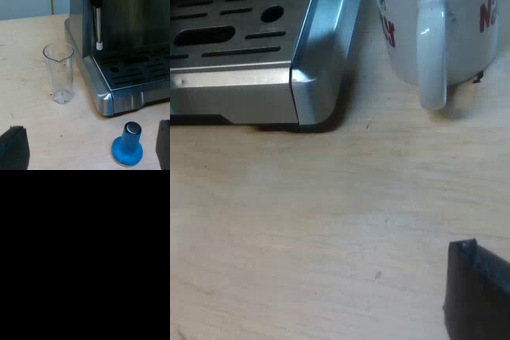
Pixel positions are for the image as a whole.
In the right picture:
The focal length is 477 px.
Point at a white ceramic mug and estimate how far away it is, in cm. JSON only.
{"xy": [433, 30], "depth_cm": 28.6}
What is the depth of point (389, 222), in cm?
31.1
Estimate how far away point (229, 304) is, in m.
0.314
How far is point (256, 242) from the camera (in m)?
0.333
